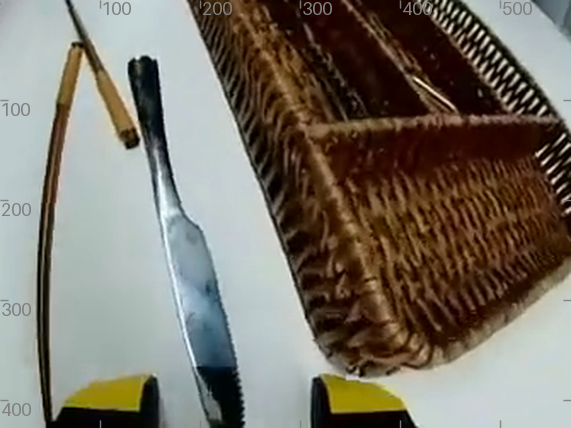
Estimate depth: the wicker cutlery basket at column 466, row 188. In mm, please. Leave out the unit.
214
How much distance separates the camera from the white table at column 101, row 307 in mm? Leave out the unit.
135
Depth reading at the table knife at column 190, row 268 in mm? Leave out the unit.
154
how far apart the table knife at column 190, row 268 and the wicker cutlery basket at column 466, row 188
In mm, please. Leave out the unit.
177
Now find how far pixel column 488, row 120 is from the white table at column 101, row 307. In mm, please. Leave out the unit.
229
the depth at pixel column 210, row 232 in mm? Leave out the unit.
165
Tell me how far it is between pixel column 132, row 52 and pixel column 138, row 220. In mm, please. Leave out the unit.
130
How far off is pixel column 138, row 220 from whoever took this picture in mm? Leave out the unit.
157
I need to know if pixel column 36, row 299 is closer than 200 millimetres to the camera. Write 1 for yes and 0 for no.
1
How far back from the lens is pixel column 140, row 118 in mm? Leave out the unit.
184
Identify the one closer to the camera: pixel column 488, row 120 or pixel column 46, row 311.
pixel column 46, row 311
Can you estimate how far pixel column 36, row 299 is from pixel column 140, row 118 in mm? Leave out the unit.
112
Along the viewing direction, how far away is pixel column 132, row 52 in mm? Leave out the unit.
210
